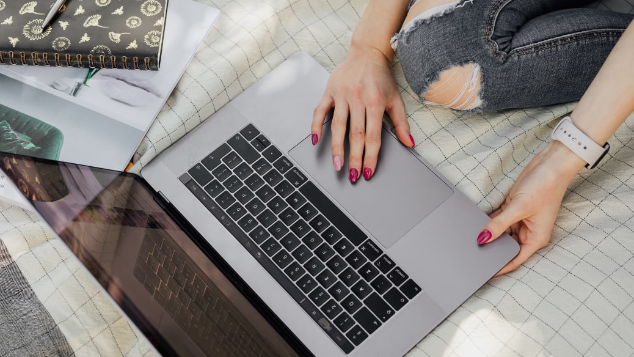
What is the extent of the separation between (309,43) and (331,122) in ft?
0.78

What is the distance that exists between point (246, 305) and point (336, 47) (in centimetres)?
56

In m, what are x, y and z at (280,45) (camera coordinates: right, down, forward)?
(-0.07, -0.27, 1.09)

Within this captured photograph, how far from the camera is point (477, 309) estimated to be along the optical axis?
86 cm

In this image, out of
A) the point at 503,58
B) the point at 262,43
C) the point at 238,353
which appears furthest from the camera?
the point at 262,43

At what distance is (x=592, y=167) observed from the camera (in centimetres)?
88

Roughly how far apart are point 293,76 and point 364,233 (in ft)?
1.07

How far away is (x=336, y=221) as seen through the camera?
874 millimetres

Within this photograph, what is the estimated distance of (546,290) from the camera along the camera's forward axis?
86 centimetres

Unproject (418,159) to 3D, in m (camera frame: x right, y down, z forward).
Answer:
(0.17, -0.03, 0.93)

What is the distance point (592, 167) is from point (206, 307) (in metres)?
0.63

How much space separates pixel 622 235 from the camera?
0.89m

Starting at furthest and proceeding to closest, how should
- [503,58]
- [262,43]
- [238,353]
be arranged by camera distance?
1. [262,43]
2. [503,58]
3. [238,353]

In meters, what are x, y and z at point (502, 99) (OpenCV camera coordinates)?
(0.32, -0.14, 0.95)

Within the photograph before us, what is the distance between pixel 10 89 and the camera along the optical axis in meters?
0.98

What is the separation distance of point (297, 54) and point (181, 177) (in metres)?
0.32

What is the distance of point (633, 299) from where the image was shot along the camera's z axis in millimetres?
841

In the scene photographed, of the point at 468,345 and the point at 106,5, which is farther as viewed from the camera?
the point at 106,5

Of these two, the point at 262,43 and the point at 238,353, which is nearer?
the point at 238,353

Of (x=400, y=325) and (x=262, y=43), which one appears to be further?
(x=262, y=43)

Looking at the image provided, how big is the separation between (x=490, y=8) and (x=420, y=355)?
1.88 ft

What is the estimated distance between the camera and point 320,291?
836mm

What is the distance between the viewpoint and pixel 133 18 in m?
1.00
